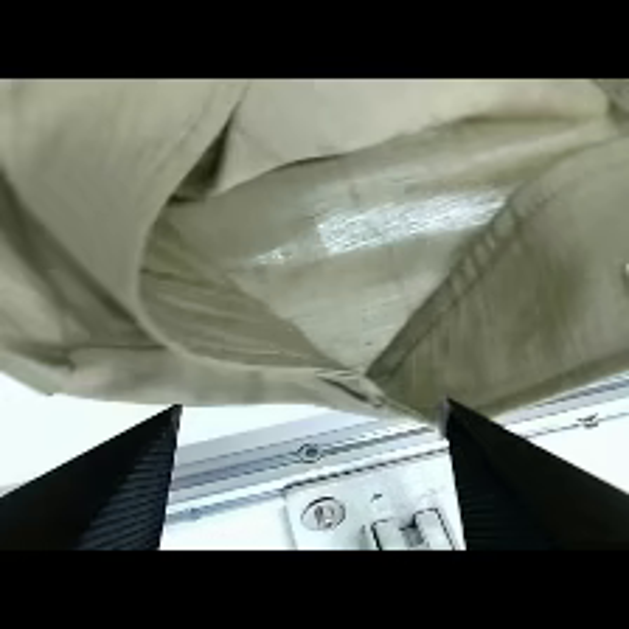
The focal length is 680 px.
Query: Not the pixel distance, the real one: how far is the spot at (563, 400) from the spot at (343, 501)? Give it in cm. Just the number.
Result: 10.7
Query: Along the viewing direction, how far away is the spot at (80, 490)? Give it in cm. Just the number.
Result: 8.5
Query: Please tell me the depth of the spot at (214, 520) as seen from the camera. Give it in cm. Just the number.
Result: 30.5
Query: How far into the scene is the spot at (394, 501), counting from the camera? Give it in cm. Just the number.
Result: 30.3
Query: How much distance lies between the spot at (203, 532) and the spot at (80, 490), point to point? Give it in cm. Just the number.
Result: 23.8
